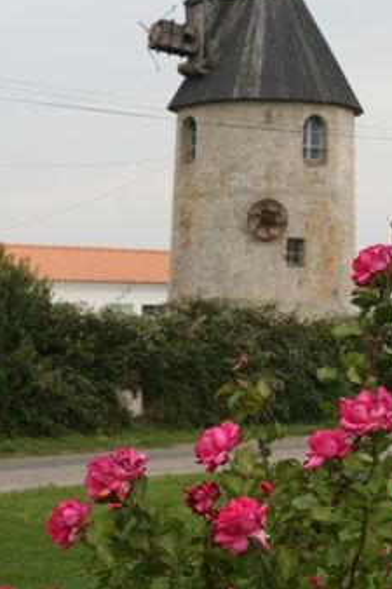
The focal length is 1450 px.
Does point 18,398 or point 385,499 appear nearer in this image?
point 385,499

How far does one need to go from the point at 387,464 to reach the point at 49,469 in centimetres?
1931

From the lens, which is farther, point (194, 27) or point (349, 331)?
point (194, 27)

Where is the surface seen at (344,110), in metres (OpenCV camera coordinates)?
(4.09, -5.07, 40.02)

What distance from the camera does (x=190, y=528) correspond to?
3.73 metres

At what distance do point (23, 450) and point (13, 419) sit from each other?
4.83 feet

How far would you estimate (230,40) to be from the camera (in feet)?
131

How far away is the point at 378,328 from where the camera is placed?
3.76m

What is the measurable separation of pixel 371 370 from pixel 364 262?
303 mm

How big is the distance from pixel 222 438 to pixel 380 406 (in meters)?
0.43

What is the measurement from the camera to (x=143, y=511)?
11.4 ft

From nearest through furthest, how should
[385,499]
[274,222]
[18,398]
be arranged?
[385,499]
[18,398]
[274,222]

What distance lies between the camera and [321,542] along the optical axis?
3.53 m

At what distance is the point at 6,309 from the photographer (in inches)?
1115

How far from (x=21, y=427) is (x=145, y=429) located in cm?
277

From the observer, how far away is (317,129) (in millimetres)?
39497

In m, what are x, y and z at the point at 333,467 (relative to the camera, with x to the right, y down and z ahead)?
(0.33, 0.42, 3.48)

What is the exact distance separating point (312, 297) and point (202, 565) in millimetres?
35786

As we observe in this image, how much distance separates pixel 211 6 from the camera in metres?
40.9

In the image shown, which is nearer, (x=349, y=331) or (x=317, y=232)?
(x=349, y=331)

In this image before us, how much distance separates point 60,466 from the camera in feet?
76.0

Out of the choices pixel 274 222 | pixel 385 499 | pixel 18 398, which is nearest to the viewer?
pixel 385 499

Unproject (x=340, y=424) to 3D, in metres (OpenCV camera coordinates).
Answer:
(0.34, 0.31, 3.39)
